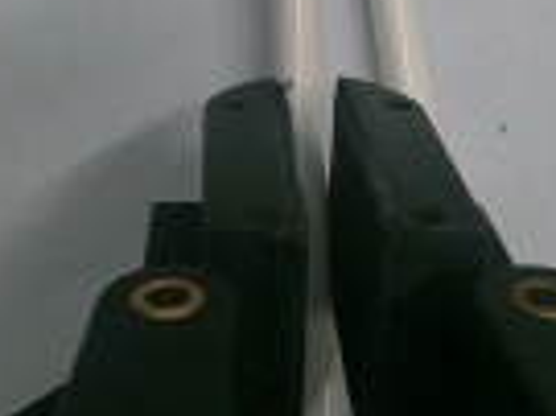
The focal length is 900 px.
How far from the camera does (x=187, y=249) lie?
0.08 meters

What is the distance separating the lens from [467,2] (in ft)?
0.44

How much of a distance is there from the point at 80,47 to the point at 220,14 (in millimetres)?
20

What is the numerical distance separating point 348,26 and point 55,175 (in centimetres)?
4.7

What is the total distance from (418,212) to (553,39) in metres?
0.07

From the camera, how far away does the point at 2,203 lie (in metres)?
0.11

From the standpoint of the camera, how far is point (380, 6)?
130mm

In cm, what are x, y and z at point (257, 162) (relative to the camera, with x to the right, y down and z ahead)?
(-0.2, -0.4, 8.6)

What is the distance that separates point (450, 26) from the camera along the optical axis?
5.18 inches

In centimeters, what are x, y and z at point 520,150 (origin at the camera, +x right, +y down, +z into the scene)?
(3.4, -0.8, 12.7)

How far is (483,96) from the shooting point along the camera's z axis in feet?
0.42

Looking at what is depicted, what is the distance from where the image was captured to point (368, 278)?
0.08 metres

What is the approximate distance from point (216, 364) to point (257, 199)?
0.066ft

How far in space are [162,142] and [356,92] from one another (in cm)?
3.1

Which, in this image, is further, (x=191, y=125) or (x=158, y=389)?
(x=191, y=125)

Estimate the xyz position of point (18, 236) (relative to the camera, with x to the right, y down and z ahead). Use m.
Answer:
(-0.032, 0.003, 0.111)

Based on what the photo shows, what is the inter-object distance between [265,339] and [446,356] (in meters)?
0.01

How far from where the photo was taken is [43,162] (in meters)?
0.11

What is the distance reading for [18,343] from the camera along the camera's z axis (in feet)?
0.35
